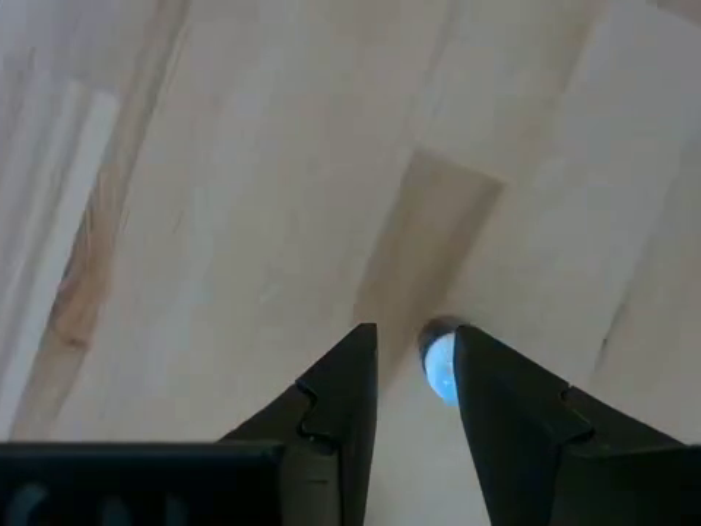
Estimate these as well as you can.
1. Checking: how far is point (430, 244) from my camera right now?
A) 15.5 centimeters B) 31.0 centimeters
A) 15.5 centimeters
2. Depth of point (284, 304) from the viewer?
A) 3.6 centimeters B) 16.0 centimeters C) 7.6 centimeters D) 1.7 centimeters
B) 16.0 centimeters
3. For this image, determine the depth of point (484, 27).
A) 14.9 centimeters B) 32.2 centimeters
A) 14.9 centimeters
